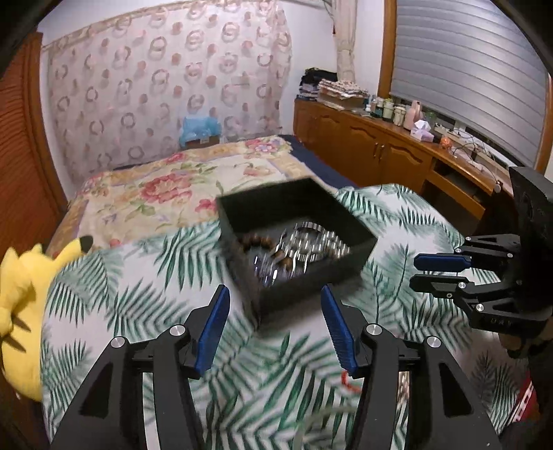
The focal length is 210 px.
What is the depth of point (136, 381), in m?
0.05
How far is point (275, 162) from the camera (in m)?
1.12
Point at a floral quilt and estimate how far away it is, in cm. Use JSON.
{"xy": [275, 372], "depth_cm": 15.2}
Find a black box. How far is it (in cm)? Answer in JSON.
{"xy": [265, 210], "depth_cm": 26.3}
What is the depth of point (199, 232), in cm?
26.7
